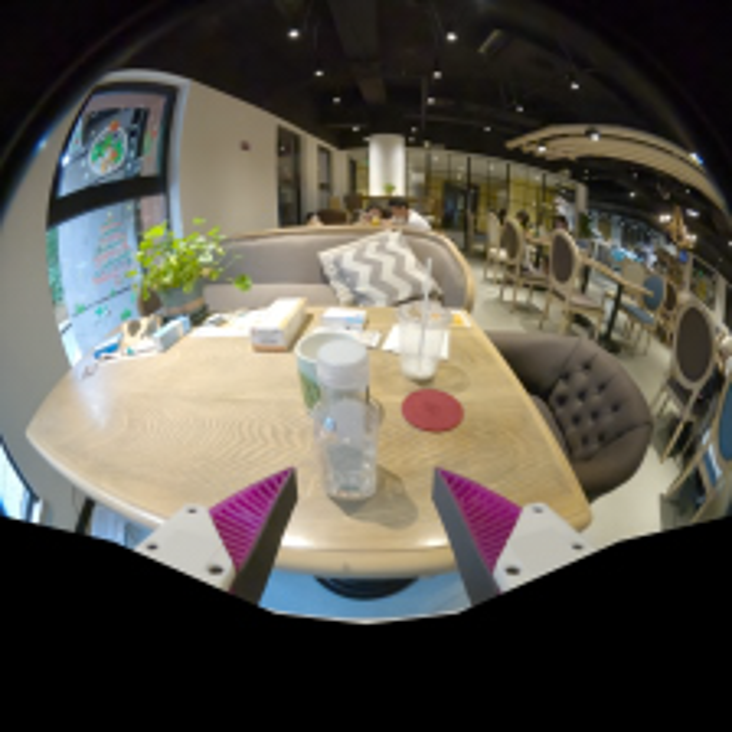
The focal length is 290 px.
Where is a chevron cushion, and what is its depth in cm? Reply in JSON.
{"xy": [377, 269], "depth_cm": 130.2}
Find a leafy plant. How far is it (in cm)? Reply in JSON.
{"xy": [165, 259], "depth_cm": 55.7}
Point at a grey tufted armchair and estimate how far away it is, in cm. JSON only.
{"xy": [599, 416], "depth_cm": 55.4}
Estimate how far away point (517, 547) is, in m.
0.07
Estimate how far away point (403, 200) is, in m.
2.57
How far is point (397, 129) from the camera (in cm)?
385.2
